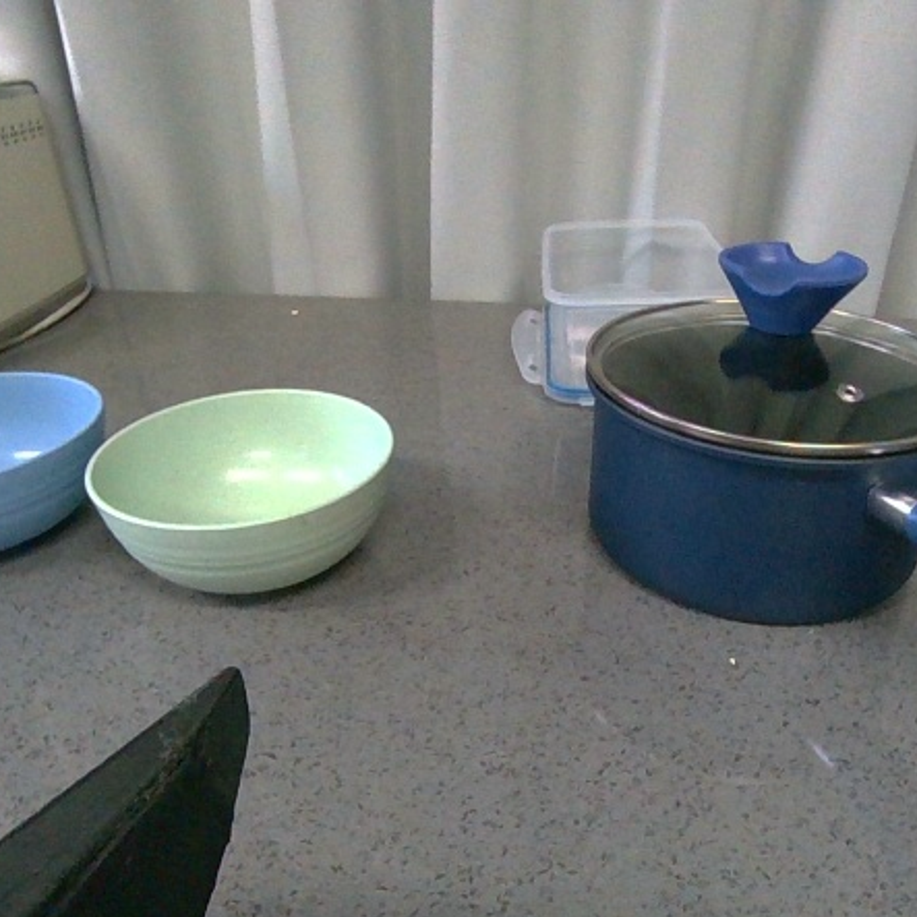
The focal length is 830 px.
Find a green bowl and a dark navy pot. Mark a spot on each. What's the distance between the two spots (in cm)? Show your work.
Green bowl: at (241, 489), depth ≈ 42.2 cm
Dark navy pot: at (777, 464), depth ≈ 30.2 cm
Difference across the image ≈ 23.5 cm
Depth difference = 42.2 - 30.2 = 12.0 cm
Total distance = √(difference across the image² + depth difference²) = √(23.5² + 12.0²) = 26.4 cm
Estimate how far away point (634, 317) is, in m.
0.417
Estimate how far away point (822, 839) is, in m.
0.258
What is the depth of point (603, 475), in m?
0.377
